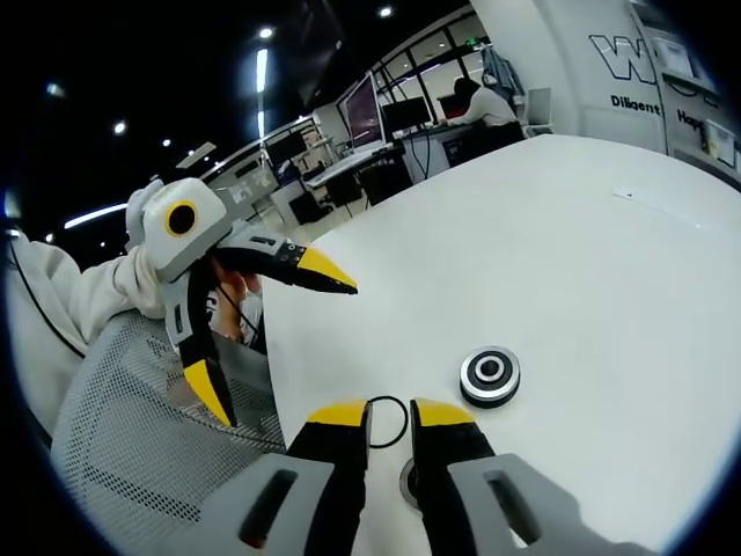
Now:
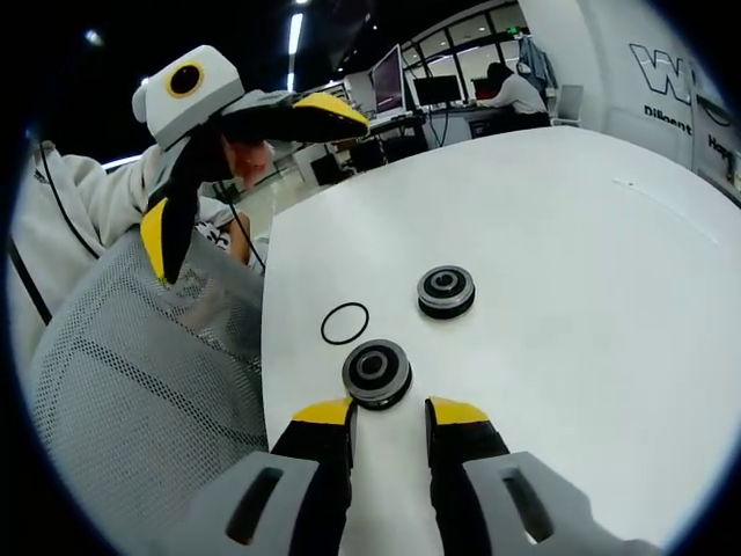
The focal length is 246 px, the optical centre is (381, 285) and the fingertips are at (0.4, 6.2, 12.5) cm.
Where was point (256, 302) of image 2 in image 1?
[263, 385]
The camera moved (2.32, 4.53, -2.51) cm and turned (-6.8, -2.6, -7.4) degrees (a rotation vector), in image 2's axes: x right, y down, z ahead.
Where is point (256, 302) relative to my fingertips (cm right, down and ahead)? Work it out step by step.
Match in image 1: (263, 385)
Lens distortion: too large to triangulate
Estimated depth ≈ 29.7 cm
Right of the camera ≈ -16.7 cm
Down from the camera ≈ 2.4 cm
Offset = (right, down, depth) − fingertips = (-16.7, 2.4, 29.7) − (0.4, 6.2, 12.5) = (-17.1, -3.8, 17.2) cm
Between the fingers? no
